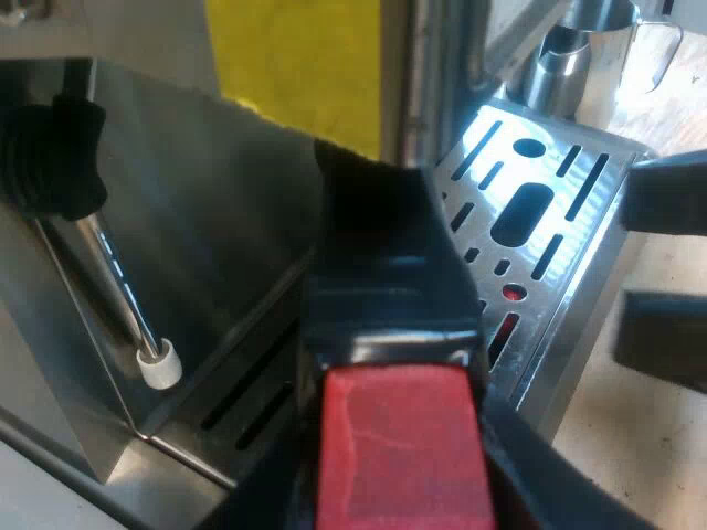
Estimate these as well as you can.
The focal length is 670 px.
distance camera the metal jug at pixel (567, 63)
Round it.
About 17 in from the camera.
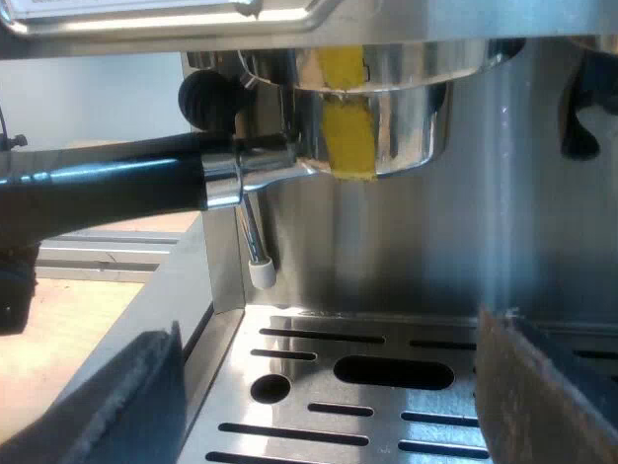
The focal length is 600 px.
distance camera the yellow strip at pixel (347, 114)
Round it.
About 8 in from the camera.
